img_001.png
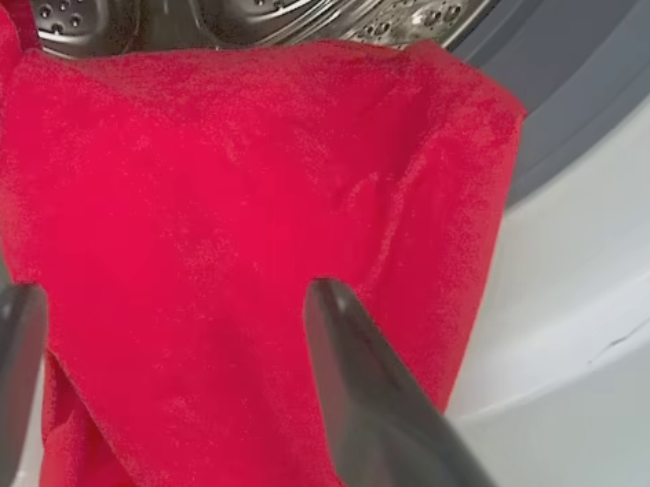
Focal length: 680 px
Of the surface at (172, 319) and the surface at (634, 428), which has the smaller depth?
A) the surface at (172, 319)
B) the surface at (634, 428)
A

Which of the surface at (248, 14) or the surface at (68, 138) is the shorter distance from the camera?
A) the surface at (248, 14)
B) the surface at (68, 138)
B

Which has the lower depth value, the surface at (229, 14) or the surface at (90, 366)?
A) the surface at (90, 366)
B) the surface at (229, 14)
A

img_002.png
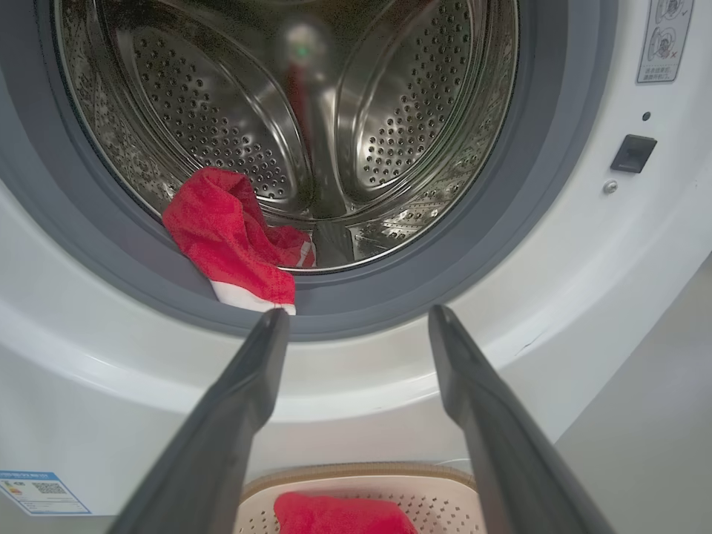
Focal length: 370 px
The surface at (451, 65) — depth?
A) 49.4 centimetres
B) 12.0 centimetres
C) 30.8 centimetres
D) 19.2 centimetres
A

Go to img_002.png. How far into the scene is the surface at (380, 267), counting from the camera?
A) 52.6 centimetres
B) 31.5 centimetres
B

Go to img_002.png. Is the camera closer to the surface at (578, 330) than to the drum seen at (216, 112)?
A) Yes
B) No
A

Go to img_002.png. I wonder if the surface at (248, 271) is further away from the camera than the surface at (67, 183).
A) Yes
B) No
A

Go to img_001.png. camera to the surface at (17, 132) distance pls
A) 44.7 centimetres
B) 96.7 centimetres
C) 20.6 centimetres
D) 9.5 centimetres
C

